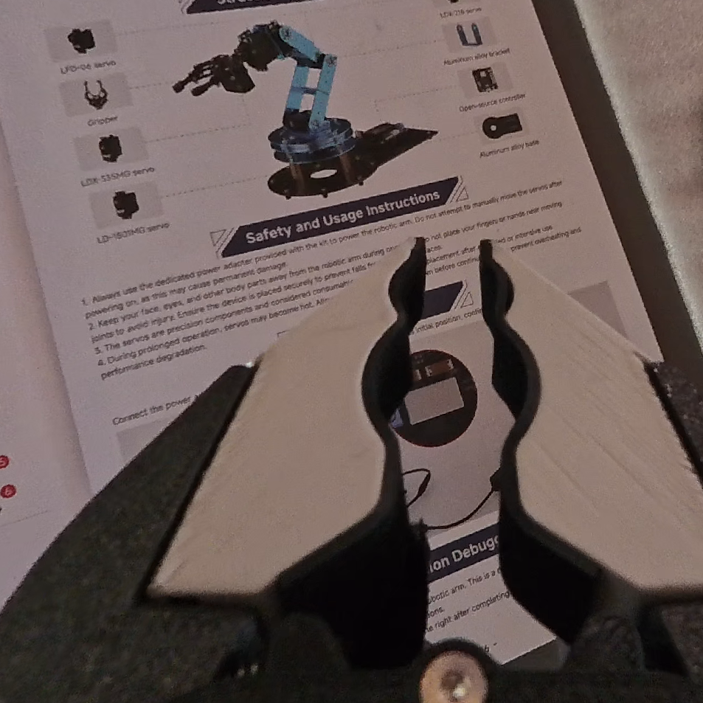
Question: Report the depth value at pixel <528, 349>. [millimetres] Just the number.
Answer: 95

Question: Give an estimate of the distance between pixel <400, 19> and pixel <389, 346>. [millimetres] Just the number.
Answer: 192

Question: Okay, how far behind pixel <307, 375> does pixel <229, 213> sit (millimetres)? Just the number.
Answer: 128

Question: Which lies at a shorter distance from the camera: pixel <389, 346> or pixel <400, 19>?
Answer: pixel <389, 346>

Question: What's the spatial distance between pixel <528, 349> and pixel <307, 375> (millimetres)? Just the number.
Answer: 36

